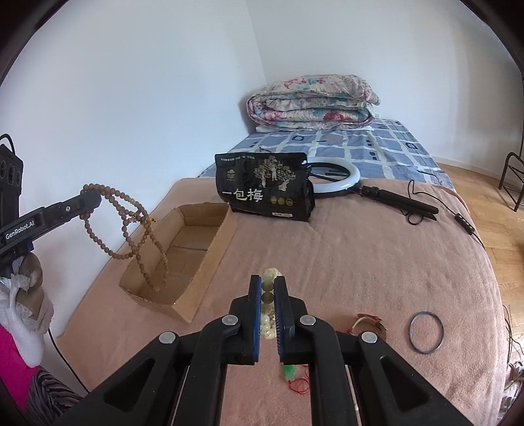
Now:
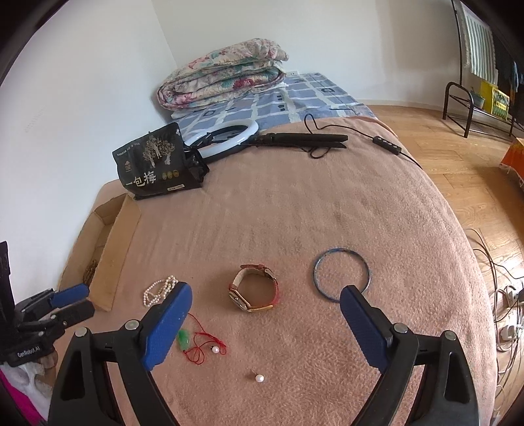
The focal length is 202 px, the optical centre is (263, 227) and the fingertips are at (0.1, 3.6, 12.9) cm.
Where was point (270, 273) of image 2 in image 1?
[383, 324]
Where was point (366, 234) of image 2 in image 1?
[446, 303]
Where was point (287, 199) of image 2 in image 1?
[391, 259]
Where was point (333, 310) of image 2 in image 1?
[417, 359]
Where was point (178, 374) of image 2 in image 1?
[275, 401]
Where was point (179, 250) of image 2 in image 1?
[290, 283]
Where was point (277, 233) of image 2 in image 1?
[385, 290]
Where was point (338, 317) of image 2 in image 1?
[419, 364]
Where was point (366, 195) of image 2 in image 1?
[448, 270]
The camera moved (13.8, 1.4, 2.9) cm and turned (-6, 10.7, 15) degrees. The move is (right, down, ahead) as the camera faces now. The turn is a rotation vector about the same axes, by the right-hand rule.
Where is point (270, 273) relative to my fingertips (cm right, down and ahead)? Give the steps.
Same point in image 1: (383, 324)
Lens distortion: too large to triangulate
Estimated depth ≈ 22.7 cm
Right of the camera = (x - centre x) · depth / focal length = (270 - 263) · 22.7 / 202 = 0.8 cm
Down from the camera = (y - centre y) · depth / focal length = (273 - 227) · 22.7 / 202 = 5.2 cm
Offset = (right, down, depth) - fingertips = (0.8, 5.2, 22.7) - (0.1, 3.6, 12.9) = (0.7, 1.6, 9.8) cm
Between the fingers? no
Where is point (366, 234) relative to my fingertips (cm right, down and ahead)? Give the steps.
Same point in image 1: (446, 303)
Lens distortion: too large to triangulate
Estimated depth ≈ 24.4 cm
Right of the camera ≈ 13.8 cm
Down from the camera ≈ 0.8 cm
Offset = (right, down, depth) - fingertips = (13.8, 0.8, 24.4) - (0.1, 3.6, 12.9) = (13.7, -2.8, 11.5) cm
Between the fingers? no
